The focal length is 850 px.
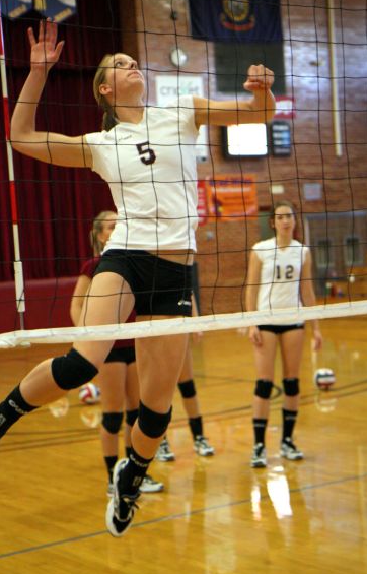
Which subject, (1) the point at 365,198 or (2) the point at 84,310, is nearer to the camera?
(2) the point at 84,310

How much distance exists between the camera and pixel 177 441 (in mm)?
6419

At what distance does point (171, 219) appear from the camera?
10.8ft

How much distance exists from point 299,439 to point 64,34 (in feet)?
36.1

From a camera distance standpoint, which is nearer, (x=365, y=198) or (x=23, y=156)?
(x=23, y=156)

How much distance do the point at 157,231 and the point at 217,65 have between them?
1297cm

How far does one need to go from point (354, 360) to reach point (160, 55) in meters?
7.34

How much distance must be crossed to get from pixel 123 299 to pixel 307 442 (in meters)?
3.28

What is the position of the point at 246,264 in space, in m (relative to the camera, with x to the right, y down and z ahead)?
(1.12, -0.39, 14.96)

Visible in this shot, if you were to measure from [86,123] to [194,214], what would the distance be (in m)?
12.1

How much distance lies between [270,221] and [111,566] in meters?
2.63

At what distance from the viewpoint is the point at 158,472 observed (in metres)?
5.50

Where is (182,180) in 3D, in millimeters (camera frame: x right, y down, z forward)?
(-2, -420, 3351)

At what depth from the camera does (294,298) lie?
5.60 metres

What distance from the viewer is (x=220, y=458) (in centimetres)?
582

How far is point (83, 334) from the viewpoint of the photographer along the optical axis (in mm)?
3180

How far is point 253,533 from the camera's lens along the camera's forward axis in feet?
13.3

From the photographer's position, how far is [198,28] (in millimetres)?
14518

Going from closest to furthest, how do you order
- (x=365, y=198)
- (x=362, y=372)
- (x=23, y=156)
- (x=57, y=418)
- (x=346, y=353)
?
(x=57, y=418), (x=362, y=372), (x=346, y=353), (x=23, y=156), (x=365, y=198)

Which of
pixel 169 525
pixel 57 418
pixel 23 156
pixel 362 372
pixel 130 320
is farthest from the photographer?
pixel 23 156

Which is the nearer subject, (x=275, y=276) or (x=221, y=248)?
(x=275, y=276)

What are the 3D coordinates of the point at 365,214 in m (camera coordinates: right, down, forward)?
(3.78, -1.50, 17.65)

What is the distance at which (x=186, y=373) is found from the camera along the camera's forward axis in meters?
5.81
